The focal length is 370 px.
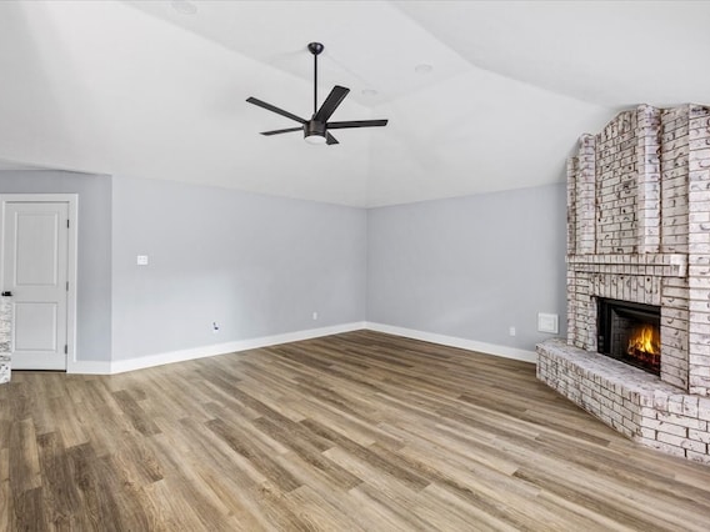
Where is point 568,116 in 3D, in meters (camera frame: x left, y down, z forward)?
(-2.19, -1.53, 3.89)

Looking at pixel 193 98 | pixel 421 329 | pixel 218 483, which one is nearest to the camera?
pixel 218 483

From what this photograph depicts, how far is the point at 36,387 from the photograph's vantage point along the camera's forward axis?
3837 millimetres

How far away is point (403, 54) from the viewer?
11.4 feet

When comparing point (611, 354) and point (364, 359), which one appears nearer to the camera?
point (611, 354)

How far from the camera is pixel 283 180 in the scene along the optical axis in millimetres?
5590

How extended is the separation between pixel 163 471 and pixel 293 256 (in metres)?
4.06

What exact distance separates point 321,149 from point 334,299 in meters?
2.72

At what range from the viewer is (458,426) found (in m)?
3.07

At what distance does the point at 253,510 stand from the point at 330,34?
3.49 meters

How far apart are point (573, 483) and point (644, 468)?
60 centimetres

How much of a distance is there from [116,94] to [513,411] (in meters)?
4.72

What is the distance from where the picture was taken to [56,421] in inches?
120

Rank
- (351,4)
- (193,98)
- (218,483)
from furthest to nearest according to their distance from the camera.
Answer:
1. (193,98)
2. (351,4)
3. (218,483)

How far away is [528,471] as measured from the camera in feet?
8.02

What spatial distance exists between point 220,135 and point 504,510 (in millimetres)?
4428

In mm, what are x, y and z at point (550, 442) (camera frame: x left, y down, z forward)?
(-1459, 1322, 2824)

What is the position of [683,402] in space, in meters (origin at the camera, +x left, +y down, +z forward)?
(-2.33, 0.97, 2.71)

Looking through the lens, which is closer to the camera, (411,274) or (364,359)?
(364,359)

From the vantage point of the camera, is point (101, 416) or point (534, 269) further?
point (534, 269)

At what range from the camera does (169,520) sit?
76.3 inches

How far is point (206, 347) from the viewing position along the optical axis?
510 cm

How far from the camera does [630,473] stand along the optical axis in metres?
2.44
